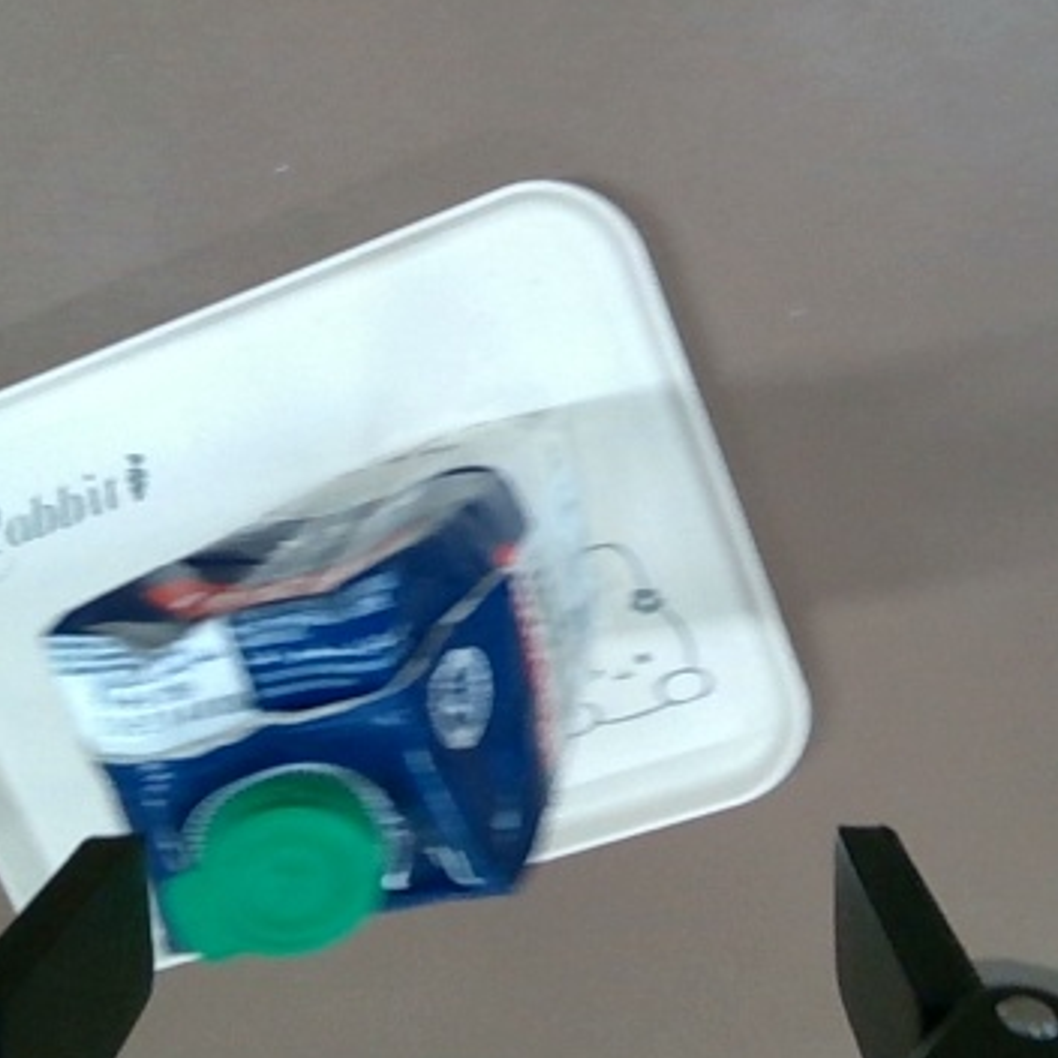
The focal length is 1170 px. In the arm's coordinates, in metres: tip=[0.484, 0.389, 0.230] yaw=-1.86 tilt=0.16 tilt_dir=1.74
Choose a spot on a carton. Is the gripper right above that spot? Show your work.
Carton: at (356, 707)
Going straight down, the gripper lands at: (628, 479)
Gap right in the picture ≈ -0.026 m
Gap up in the picture ≈ 0.010 m, ignoring height (the point only appears below the landing spot because of the viewpoint)
Picture right, in the arm's axes = (cos(yaw), sin(yaw)) = (cos(-1.86), sin(-1.86)) = (-0.285, -0.958)
Picture up, in the arm's axes = (-sin(yaw), cos(yaw)) = (0.958, -0.285)
Move = gap right × picture right + gap up × picture up = -0.026 × (-0.285, -0.958) + 0.010 × (0.958, -0.285) = (0.017, 0.022) m
New position = tip + move = (0.484, 0.389) + (0.017, 0.022) = (0.501, 0.411) m
Distance to move = √(0.017² + 0.022²) = 0.028 m
Lined up (within 0.02 m)? 0.028 ≥ 0.02, so no
